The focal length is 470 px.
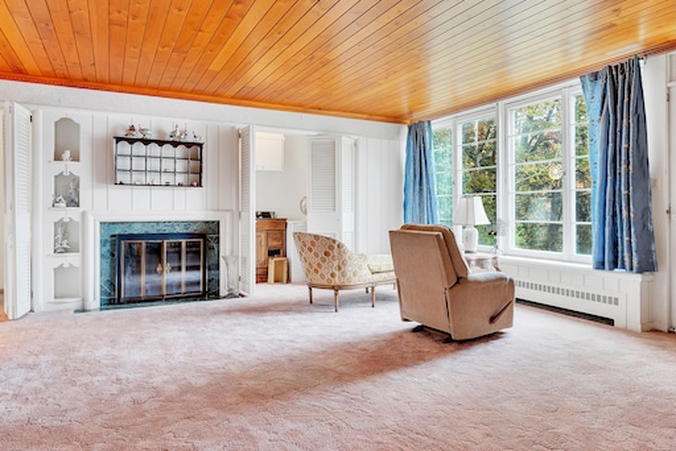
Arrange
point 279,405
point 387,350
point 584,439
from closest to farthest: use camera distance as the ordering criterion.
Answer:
point 584,439 → point 279,405 → point 387,350

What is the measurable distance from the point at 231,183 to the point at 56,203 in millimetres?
1913

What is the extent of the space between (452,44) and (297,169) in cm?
448

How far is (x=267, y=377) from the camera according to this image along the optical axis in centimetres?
306

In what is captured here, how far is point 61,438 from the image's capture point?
7.49 ft

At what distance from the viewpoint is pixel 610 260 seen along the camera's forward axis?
421 centimetres

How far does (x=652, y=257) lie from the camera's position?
4025mm

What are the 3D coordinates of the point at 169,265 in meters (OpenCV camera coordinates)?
(-1.99, 0.47, 5.71)

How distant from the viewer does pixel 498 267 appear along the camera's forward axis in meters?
5.16

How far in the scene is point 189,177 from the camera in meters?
5.81

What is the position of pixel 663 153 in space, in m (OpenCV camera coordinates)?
(2.83, -0.63, 4.00)

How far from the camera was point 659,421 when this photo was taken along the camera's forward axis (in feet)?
7.72

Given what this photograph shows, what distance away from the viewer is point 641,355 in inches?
133

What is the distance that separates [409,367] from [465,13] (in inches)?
97.0

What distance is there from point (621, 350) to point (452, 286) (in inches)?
52.0

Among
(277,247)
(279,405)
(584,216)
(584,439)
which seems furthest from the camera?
(277,247)

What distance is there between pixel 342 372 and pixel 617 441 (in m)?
1.58

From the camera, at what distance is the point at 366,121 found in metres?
6.89

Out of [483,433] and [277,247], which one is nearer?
[483,433]

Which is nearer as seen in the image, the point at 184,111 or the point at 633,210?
the point at 633,210

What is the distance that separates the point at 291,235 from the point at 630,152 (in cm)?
479

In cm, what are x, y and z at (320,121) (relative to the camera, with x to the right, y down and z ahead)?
(-25, -145, 654)
